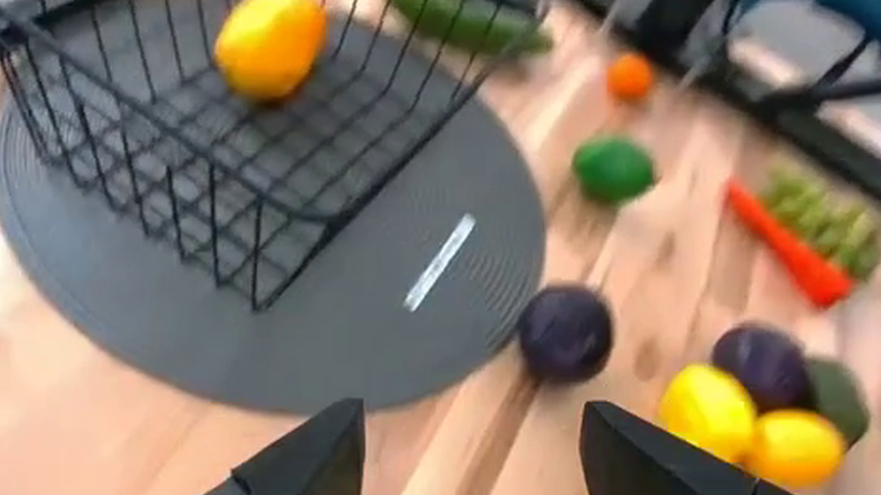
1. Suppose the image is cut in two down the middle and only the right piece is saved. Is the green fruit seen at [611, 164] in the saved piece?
yes
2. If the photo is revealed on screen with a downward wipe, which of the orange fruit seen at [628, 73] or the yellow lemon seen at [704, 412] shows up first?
the orange fruit
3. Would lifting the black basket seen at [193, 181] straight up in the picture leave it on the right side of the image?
no
